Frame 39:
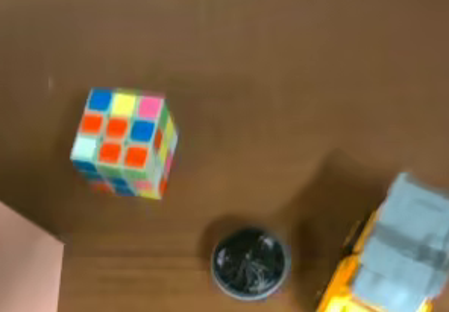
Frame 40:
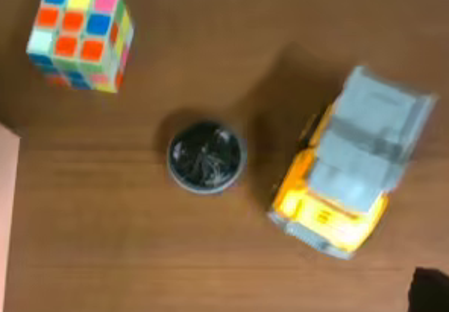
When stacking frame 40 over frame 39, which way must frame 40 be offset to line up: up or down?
down
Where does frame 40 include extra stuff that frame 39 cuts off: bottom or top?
bottom
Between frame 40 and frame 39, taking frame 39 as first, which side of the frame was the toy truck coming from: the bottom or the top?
the bottom
